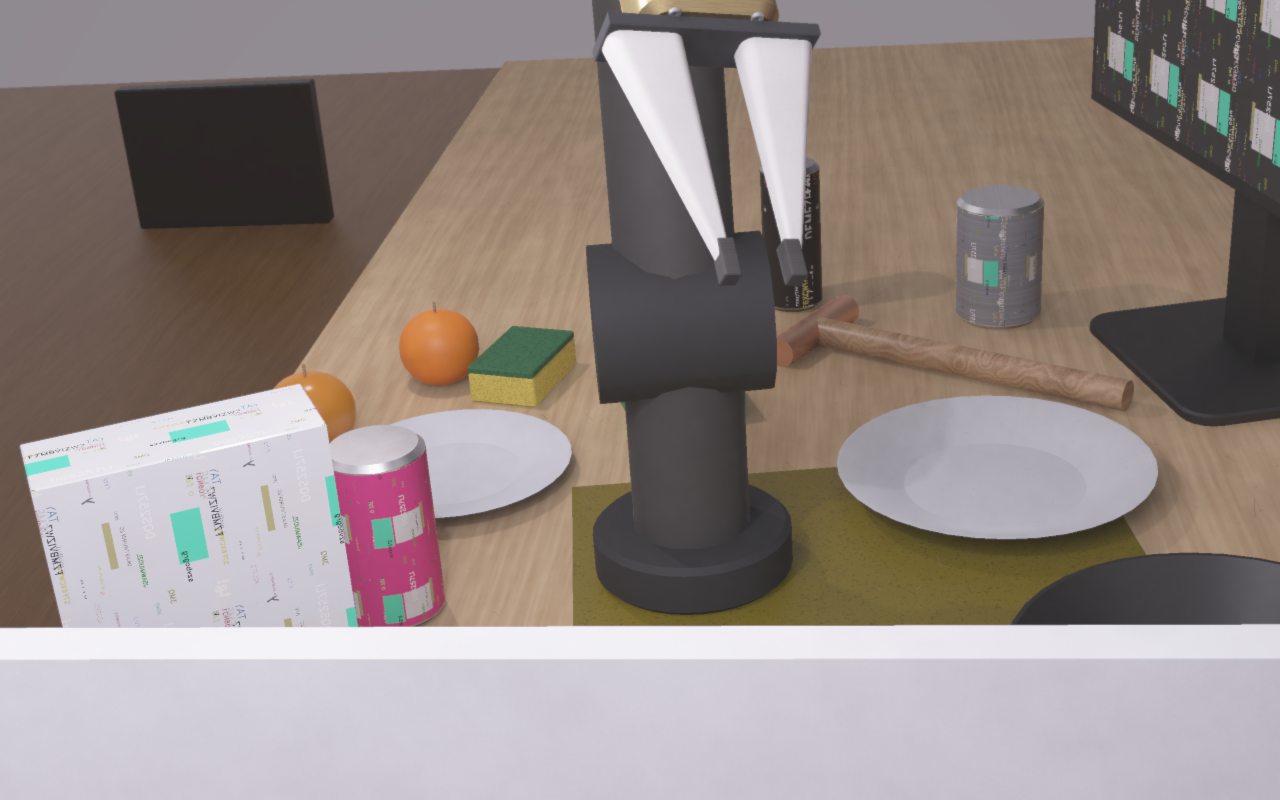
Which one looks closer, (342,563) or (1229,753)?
(1229,753)

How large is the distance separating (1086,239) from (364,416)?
0.74m

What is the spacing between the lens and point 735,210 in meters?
1.86

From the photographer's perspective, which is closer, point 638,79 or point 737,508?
point 638,79

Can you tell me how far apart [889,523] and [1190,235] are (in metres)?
0.65

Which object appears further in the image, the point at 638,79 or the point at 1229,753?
the point at 638,79

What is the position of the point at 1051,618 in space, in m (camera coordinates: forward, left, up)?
(1.038, -0.245, -0.130)

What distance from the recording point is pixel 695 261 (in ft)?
3.48

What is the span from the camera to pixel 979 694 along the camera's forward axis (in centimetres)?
57.3

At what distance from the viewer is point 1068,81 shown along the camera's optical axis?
2.24 meters

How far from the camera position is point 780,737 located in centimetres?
58.8

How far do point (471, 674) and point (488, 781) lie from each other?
0.146 ft

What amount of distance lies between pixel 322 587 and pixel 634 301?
0.855 ft

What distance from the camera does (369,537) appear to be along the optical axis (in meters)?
1.10

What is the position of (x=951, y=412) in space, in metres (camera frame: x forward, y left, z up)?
(1.337, -0.239, -0.010)

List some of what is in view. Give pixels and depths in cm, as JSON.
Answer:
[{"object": "plate", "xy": [997, 467], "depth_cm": 127.7}, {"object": "sponge", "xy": [522, 366], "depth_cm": 143.4}]

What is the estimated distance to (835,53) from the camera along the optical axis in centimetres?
245.0

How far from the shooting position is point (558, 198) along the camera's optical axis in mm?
1936
